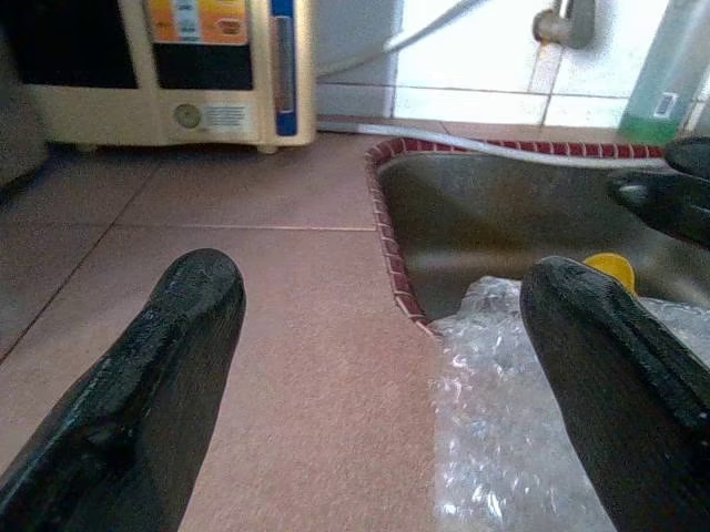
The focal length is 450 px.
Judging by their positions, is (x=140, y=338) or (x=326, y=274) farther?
(x=326, y=274)

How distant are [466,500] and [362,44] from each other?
471 millimetres

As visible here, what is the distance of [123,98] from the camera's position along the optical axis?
1.098ft

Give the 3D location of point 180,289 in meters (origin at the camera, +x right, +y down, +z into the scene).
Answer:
(-0.033, 0.005, 0.083)

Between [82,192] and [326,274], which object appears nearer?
[326,274]

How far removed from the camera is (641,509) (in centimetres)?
6.4

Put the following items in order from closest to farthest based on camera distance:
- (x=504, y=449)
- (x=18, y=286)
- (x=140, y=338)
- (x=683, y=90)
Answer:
(x=140, y=338)
(x=504, y=449)
(x=18, y=286)
(x=683, y=90)

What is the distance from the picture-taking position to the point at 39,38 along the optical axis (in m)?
0.308

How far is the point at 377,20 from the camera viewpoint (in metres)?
0.477

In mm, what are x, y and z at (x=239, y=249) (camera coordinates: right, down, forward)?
(-75, -9, 282)

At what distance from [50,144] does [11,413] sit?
0.270 meters

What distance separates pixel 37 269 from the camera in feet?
0.831

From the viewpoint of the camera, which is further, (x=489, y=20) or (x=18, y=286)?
(x=489, y=20)

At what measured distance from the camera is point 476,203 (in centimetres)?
50.9

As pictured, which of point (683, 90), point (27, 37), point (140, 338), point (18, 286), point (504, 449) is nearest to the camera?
point (140, 338)

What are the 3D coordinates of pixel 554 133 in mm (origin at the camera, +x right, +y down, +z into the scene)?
(233, -157, 533)

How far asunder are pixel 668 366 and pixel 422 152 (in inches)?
16.98

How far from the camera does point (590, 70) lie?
1.726 feet

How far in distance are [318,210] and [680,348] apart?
11.05 inches

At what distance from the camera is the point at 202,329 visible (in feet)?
0.248

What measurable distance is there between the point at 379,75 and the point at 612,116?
299mm

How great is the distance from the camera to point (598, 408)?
7.4 centimetres

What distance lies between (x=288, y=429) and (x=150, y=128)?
27.7 cm
